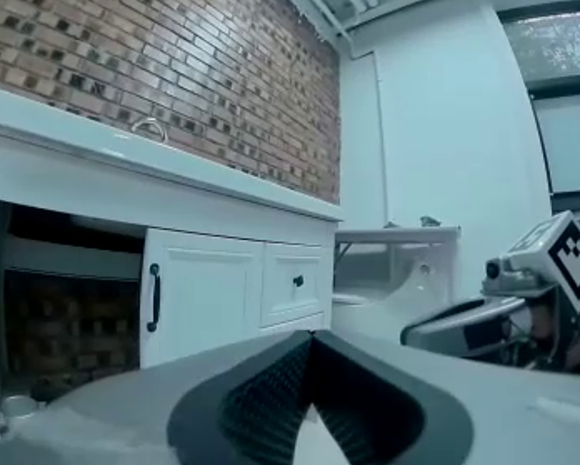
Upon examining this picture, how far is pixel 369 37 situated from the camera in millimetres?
1714

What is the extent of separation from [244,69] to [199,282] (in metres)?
1.122

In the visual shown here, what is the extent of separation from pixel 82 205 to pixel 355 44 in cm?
234.7

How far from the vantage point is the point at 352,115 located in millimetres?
1795

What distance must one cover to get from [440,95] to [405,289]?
51.63 inches

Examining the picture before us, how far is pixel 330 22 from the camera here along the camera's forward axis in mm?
1717

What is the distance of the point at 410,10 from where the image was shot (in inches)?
58.00

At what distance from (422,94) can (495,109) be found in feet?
1.658

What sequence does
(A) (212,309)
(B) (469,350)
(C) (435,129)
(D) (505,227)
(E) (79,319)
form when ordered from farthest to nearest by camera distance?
(C) (435,129) → (D) (505,227) → (E) (79,319) → (A) (212,309) → (B) (469,350)

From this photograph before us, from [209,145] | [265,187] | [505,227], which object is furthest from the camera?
[505,227]

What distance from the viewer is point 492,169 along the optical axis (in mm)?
1186

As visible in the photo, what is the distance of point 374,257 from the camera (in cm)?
161.4

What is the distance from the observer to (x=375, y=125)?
1.674 m

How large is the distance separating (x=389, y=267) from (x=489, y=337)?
4.822ft

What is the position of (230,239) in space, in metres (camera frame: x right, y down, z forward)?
(-0.135, 0.017, 0.571)

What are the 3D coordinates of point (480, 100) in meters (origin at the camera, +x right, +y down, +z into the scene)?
(1.209, -0.804, 1.211)

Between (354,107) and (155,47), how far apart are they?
4.867 ft

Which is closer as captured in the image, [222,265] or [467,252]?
[222,265]

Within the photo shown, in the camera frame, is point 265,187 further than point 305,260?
No

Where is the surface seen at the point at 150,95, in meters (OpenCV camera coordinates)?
(-0.531, -0.500, 0.795)

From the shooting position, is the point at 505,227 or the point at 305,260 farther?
the point at 505,227

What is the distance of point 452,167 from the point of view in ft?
4.396

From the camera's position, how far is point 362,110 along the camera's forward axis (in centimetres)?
174.5
